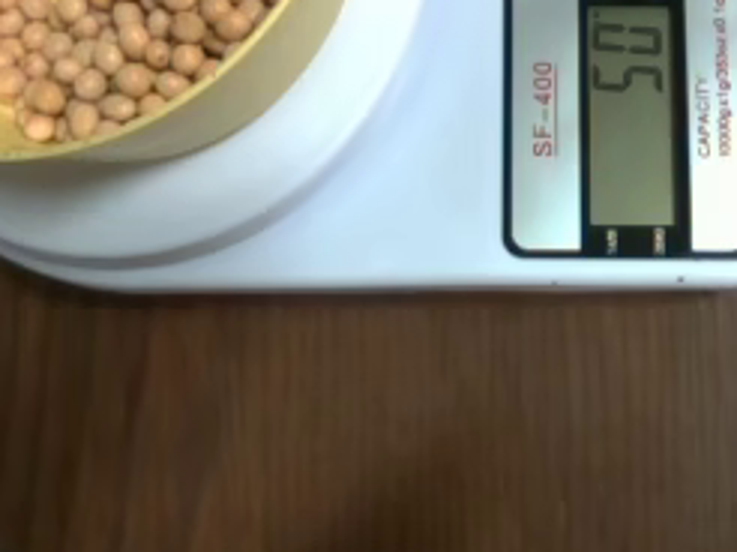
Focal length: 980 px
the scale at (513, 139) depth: 216 millimetres
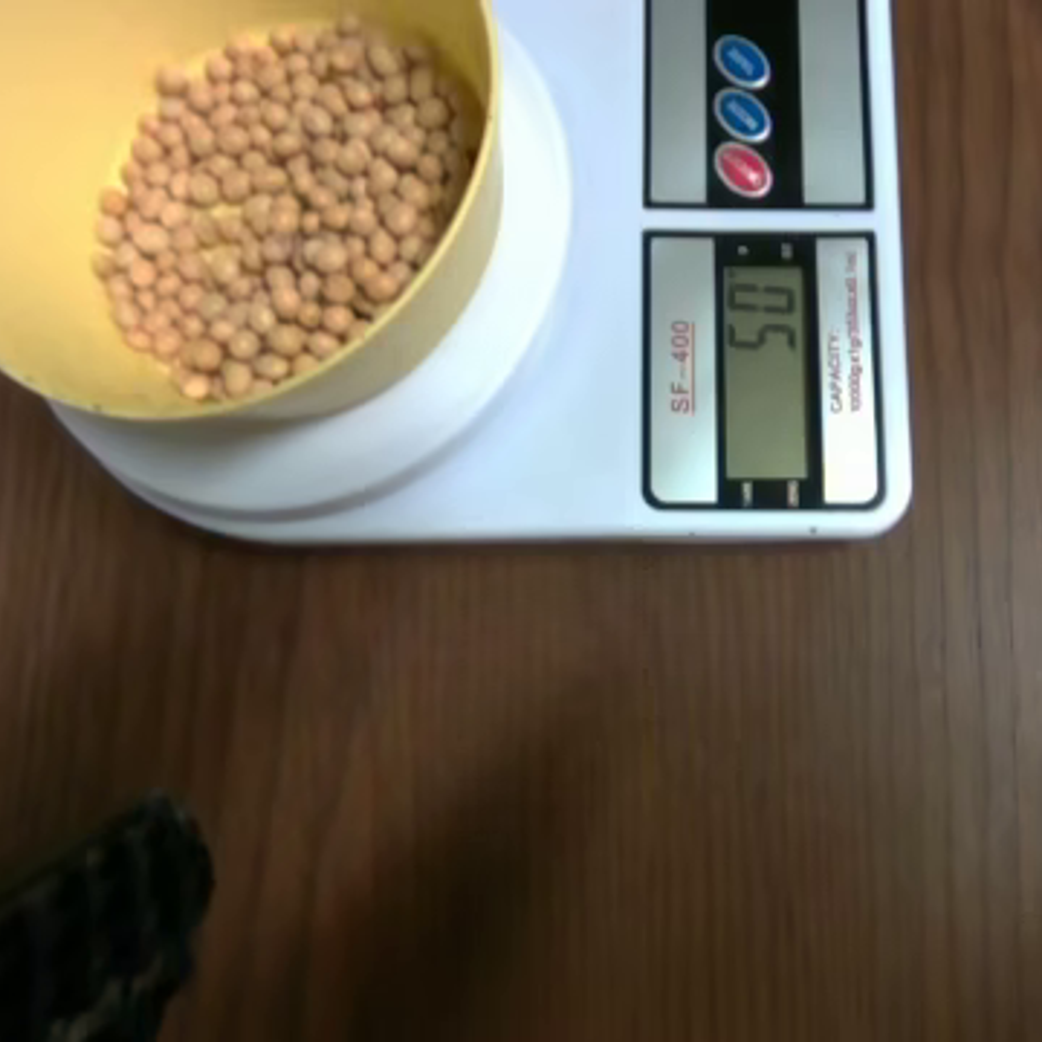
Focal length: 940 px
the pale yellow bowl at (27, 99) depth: 196 millimetres
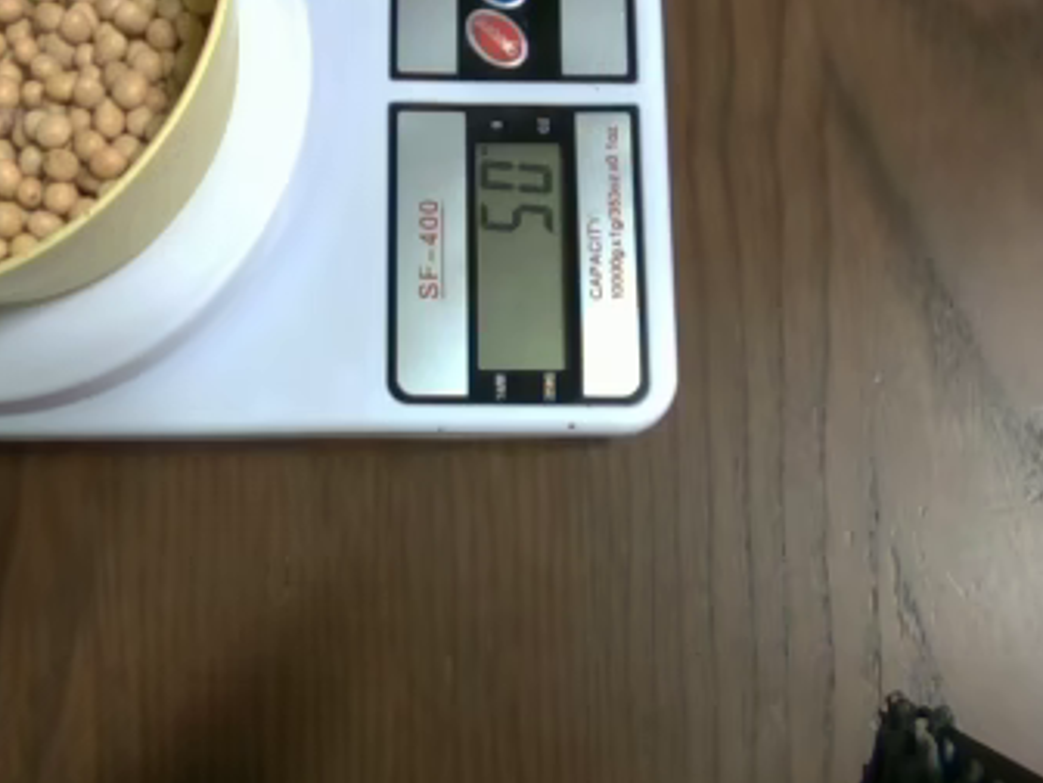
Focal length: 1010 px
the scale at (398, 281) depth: 216 millimetres
